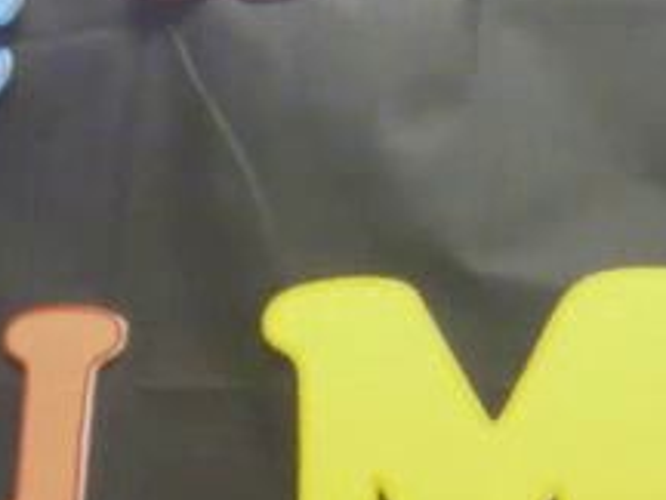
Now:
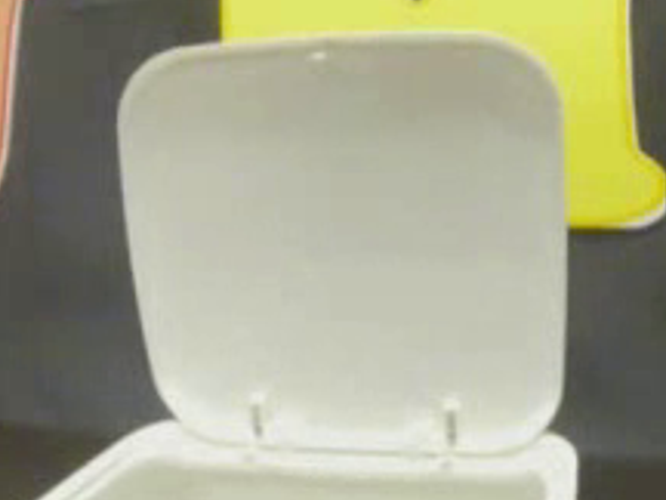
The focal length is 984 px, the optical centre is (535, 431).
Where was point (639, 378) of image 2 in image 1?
out of view
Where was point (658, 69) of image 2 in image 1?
out of view
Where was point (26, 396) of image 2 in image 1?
out of view
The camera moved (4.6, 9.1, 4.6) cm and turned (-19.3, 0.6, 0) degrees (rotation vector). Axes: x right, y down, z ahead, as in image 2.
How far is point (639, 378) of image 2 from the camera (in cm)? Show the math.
Match in image 1: out of view, so can't triangulate
Depth ~ 66.3 cm
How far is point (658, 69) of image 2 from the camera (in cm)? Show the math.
Match in image 1: out of view, so can't triangulate
Depth ~ 60.9 cm
